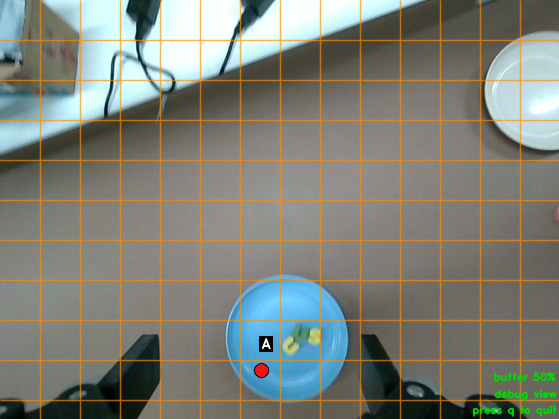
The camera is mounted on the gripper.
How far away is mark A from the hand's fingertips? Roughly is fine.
0.44 m.
